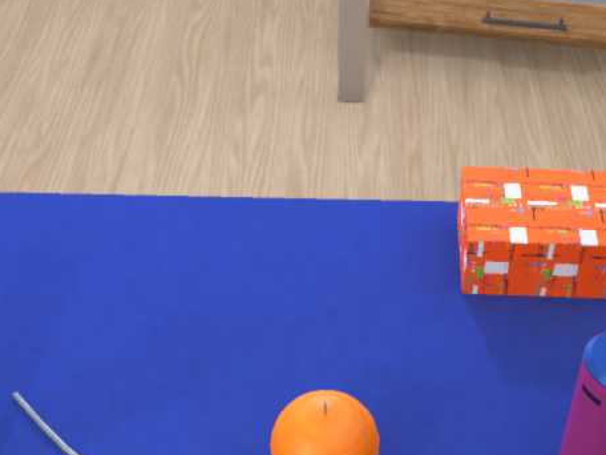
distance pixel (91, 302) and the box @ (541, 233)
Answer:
367 millimetres
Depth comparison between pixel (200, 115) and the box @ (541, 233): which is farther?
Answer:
pixel (200, 115)
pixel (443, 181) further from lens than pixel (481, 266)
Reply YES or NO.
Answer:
YES
